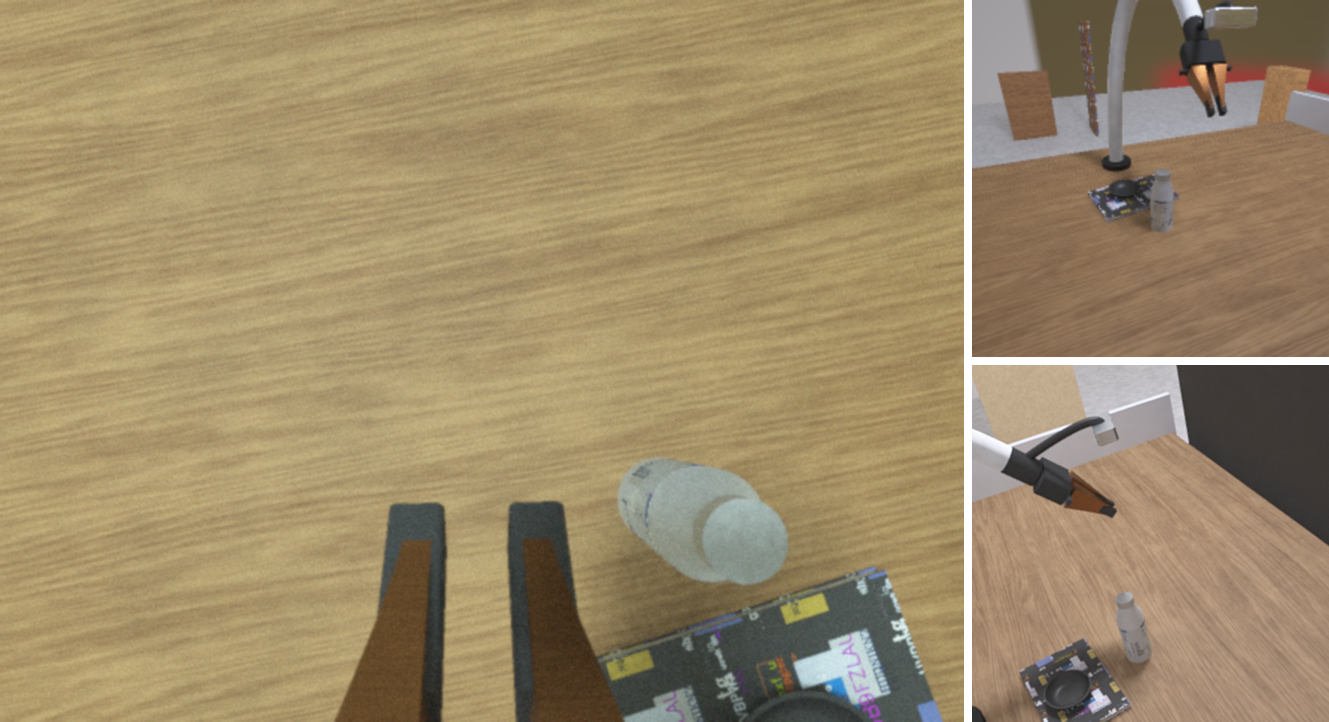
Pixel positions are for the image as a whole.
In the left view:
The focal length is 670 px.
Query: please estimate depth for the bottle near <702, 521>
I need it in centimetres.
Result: That's 24.3 cm.
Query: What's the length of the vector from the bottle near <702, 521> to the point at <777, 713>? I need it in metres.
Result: 0.171 m
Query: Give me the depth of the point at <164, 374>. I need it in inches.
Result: 15.2 in, roughly.
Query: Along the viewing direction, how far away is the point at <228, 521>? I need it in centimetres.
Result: The point at <228, 521> sits about 37.6 cm away.
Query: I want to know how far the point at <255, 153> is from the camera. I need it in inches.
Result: Estimated at 15.6 in.
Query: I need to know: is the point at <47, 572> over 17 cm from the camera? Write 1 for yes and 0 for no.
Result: 1
